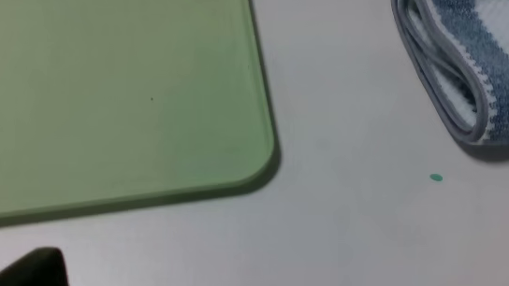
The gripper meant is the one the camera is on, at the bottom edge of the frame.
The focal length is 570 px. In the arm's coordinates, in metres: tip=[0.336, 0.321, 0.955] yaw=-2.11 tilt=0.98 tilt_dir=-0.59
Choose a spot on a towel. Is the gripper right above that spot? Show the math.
Towel: pixel (488, 32)
Going straight down, the gripper lands: below the image
Offset right in the image ≈ 0.170 m
Offset up in the image ≈ 0.267 m
Image right, in the arm's axes = (cos(yaw), sin(yaw)) = (cos(-2.11), sin(-2.11)) = (-0.513, -0.858)
Image up, in the arm's axes = (-sin(yaw), cos(yaw)) = (0.858, -0.513)
Move = offset right * image right + offset up * image up = 0.170 * (-0.513, -0.858) + 0.267 * (0.858, -0.513) = (0.142, -0.283) m
Goal = tip + move = (0.336, 0.321) + (0.142, -0.283) = (0.478, 0.038) m
Distance to move = sqrt(0.142^2 + (-0.283)^2) = 0.317 m
Lined up (within 0.02 m)? 0.317 >= 0.02, so no
